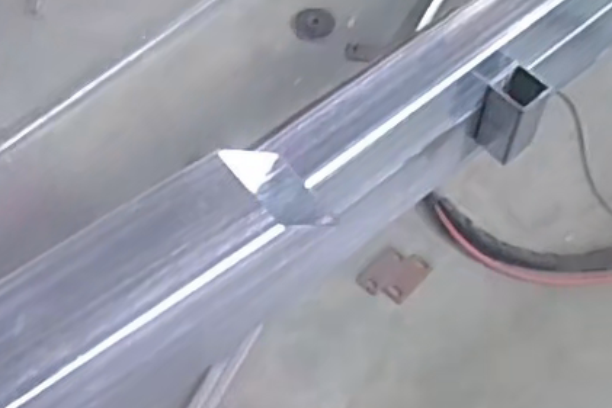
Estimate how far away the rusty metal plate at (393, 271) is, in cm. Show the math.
Opposite edges: (356, 281), (431, 268)
True size: about 12.6 cm
Size in pixels = sqrt((431 - 356)^2 + (281 - 268)^2) = 76 px
Focal length: about 870 px
Depth = focal length * true size / size in pixels = 870 * 12.6 / 76 = 144.2 cm
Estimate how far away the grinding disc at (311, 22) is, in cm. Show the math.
Opposite edges: (291, 24), (335, 24)
True size: about 9.1 cm
Size in pixels = 335 - 291 = 44 px
Depth = focal length * true size / size in pixels = 870 * 9.1 / 44 = 179.9 cm
